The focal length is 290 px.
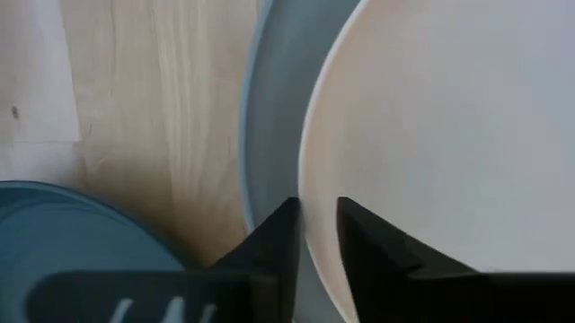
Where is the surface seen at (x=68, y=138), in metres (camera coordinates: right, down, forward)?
(-0.116, -0.014, 0.150)

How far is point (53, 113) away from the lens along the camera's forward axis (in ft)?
0.49

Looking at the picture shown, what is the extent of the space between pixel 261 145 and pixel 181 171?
4.8 cm

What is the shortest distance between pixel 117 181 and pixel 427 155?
0.15 m

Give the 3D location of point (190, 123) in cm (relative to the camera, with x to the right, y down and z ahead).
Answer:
(-4.7, -2.0, 13.8)

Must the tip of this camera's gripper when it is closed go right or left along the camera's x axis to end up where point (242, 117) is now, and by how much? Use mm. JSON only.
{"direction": "left", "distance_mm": 30}

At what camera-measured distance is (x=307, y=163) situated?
0.382 feet

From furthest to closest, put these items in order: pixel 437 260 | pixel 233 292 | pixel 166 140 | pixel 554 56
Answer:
1. pixel 166 140
2. pixel 554 56
3. pixel 437 260
4. pixel 233 292

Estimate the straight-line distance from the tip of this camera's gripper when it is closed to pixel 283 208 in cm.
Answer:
1.9

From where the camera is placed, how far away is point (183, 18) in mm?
129

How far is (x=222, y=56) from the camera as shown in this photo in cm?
12.9

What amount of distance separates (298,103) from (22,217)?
161 millimetres

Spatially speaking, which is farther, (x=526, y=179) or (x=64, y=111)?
(x=64, y=111)

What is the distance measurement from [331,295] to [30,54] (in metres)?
0.19

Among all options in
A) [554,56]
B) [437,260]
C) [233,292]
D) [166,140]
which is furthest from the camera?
[166,140]

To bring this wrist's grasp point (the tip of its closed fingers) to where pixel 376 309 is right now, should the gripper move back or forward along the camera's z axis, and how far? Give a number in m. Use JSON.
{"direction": "back", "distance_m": 0.039}

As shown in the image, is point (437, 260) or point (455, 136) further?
point (455, 136)

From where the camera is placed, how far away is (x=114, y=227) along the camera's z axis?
5.76 inches

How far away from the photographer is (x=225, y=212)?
144mm

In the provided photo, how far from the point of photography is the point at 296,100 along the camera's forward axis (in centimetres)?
11.6

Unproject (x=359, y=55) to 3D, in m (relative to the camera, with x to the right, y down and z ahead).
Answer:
(0.026, -0.041, 0.108)

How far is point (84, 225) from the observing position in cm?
14.9

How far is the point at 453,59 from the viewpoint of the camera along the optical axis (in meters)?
0.10

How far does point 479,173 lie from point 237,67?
10.9 cm

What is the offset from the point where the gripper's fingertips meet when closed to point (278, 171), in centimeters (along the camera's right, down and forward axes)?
(-1.5, -1.6, 1.4)

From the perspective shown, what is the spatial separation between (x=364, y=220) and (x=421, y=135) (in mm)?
48

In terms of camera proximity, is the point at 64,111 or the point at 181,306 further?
the point at 64,111
